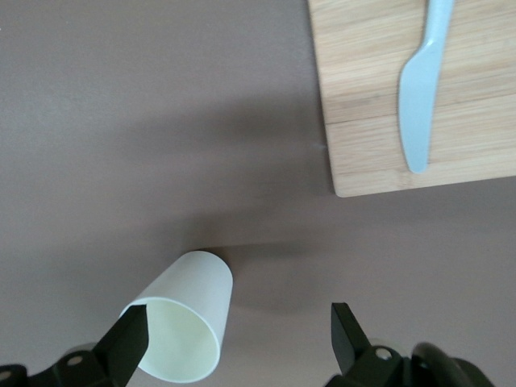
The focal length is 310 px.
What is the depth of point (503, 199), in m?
0.229
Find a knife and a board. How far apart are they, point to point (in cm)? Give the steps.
Knife: pixel (419, 89), depth ≈ 20.2 cm
Board: pixel (363, 121), depth ≈ 21.4 cm
Difference in the image plane ≈ 3.8 cm
Depth difference = 21.4 - 20.2 = 1.2 cm
Distance = sqrt(difference in the image plane^2 + depth difference^2) = sqrt(3.8^2 + 1.2^2) = 4.0 cm
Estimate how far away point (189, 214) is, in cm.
27.3
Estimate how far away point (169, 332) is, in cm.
25.6
